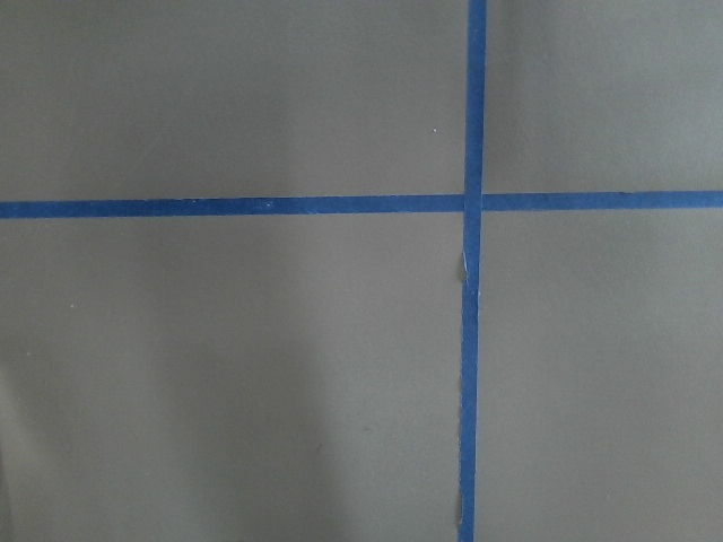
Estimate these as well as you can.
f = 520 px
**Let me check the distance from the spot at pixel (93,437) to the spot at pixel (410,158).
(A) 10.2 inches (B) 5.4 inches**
A

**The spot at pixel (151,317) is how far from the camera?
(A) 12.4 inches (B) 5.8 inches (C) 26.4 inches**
A

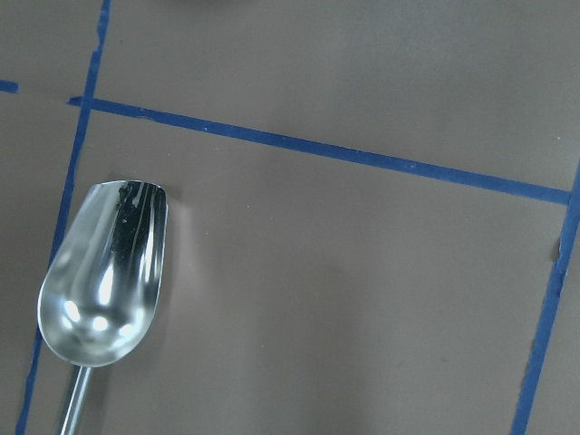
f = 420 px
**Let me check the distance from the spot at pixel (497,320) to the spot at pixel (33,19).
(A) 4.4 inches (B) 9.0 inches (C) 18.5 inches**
C

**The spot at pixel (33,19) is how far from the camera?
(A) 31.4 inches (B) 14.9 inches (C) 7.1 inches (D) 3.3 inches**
B

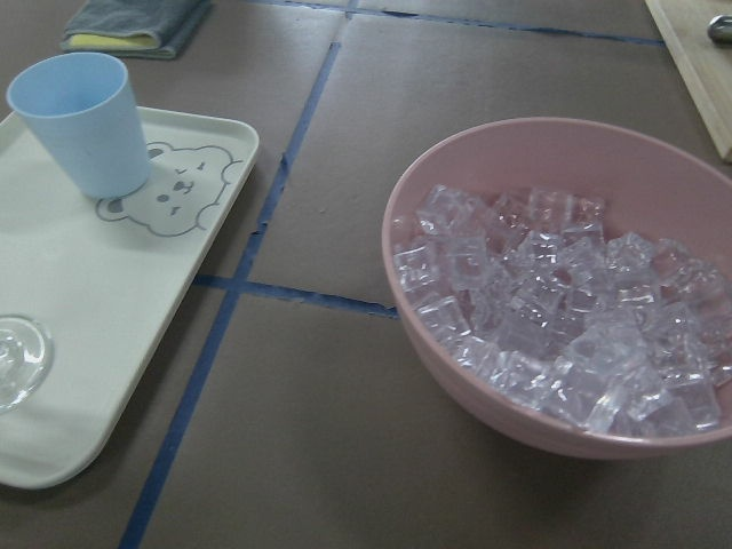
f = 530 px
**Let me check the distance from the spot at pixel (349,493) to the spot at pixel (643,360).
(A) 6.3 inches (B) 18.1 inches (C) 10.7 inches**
A

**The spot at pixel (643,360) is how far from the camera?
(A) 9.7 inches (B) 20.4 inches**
A

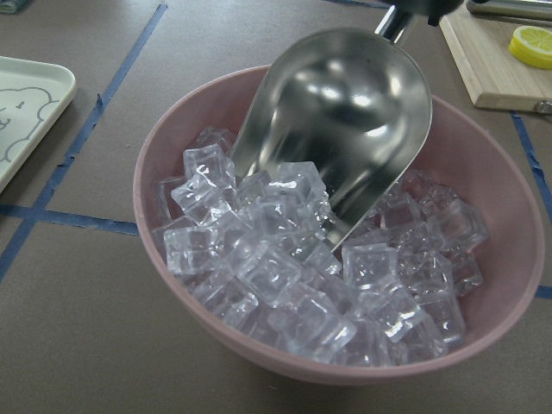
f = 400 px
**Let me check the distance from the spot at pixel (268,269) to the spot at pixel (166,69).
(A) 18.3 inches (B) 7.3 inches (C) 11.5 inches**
C

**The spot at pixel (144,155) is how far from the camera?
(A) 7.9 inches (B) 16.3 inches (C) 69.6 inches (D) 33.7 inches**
A

